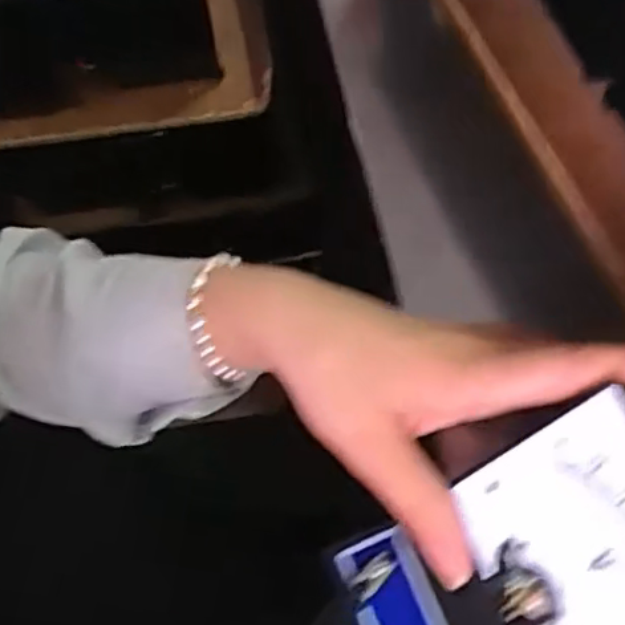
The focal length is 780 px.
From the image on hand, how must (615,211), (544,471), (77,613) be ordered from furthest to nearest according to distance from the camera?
(77,613)
(615,211)
(544,471)

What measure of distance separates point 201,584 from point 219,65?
32.7cm

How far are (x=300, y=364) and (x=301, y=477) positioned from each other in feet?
0.67

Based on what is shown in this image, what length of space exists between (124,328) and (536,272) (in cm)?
30.4

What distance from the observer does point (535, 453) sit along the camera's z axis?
10.94 inches

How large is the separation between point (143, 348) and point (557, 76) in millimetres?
268

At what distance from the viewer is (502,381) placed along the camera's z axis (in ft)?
0.94

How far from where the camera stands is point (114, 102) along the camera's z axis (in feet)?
1.67

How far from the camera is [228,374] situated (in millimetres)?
344

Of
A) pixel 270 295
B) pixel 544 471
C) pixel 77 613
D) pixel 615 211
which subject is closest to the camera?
pixel 544 471

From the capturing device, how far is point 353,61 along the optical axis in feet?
1.75

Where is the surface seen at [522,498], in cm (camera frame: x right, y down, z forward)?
(7.5, 6.6, 28.2)

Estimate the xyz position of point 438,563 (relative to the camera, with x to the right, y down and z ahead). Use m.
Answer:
(0.047, 0.092, 0.296)

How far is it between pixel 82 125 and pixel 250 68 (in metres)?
0.12

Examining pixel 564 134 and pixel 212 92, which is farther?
pixel 212 92

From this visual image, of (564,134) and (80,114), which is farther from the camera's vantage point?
(80,114)

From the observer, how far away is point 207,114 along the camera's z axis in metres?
0.52

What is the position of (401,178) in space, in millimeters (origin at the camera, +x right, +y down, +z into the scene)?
(64, -96, 551)

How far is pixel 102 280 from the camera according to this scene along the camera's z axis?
35.4 centimetres

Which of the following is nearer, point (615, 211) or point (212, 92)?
point (615, 211)

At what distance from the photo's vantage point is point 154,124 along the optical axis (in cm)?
51.0

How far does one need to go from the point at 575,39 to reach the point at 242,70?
219 millimetres

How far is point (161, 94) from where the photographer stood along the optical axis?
511 millimetres
